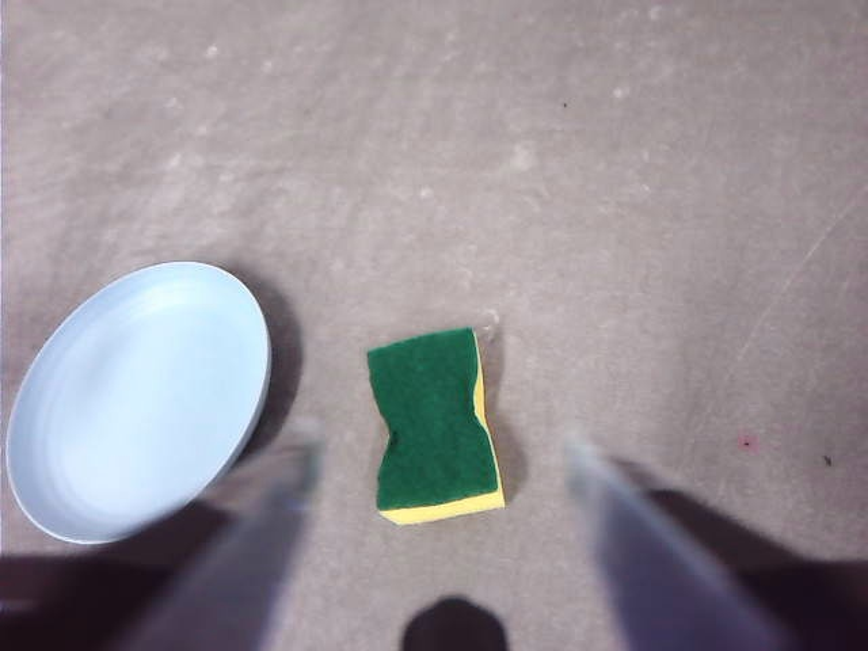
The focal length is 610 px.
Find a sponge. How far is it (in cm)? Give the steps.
Pixel: (434, 422)
Edges: (412, 337), (443, 518)
Size in pixels = √((443 − 412)² + (518 − 337)²) = 184 px
Real size ≈ 10.7 cm
Depth = focal length × real size / size in pixels = 610 × 10.7 / 184 = 35.5 cm
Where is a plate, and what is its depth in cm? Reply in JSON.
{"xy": [134, 399], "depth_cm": 44.2}
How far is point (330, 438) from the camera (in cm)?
39.2
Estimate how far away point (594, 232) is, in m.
0.41
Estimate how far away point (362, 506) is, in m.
0.36
